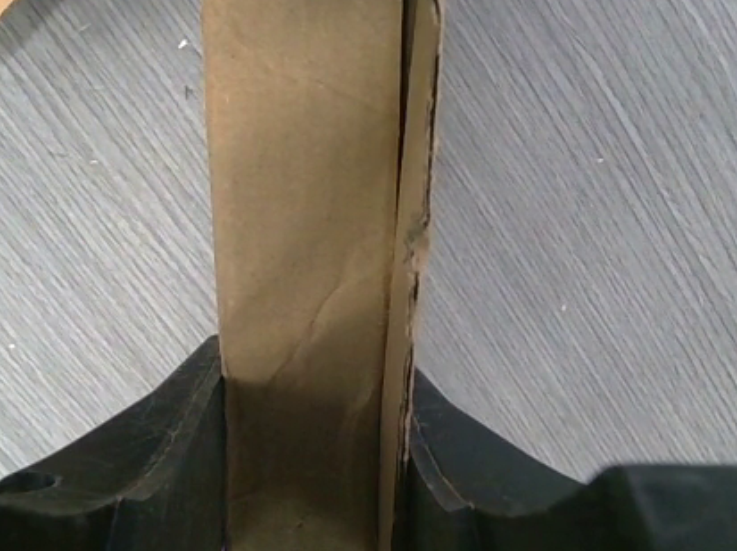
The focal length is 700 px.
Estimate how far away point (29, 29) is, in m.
0.225
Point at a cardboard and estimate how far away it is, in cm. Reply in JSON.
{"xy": [320, 36], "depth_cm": 9.6}
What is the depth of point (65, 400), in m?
0.259
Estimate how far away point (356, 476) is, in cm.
11.5
